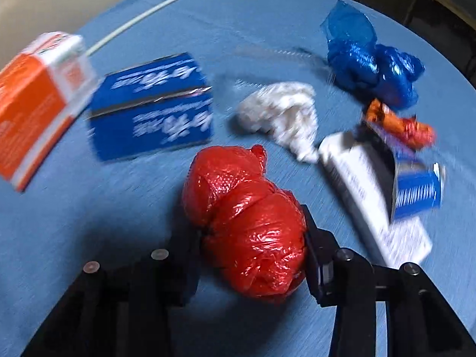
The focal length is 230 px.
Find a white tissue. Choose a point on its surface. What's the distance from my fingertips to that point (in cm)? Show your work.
Where the fingertips would meet: at (248, 212), depth ~ 13.1 cm
White tissue: at (280, 115), depth ~ 15.8 cm
Ahead = object depth - fingertip depth = 15.8 - 13.1 = 2.7 cm
Right of the fingertips ~ 2.2 cm
Down from the fingertips ~ -6.0 cm
Distance = sqrt(ahead**2 + right**2 + down**2) = sqrt(2.7**2 + 2.2**2 + (-6.0)**2) = 6.9 cm
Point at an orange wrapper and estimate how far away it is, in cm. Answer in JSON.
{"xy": [398, 122], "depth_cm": 17.7}
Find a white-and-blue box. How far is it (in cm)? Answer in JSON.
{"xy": [375, 194], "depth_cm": 14.2}
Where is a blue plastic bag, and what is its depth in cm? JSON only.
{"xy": [371, 66], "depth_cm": 19.4}
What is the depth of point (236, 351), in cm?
9.7
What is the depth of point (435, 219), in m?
0.153
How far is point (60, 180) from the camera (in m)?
0.142
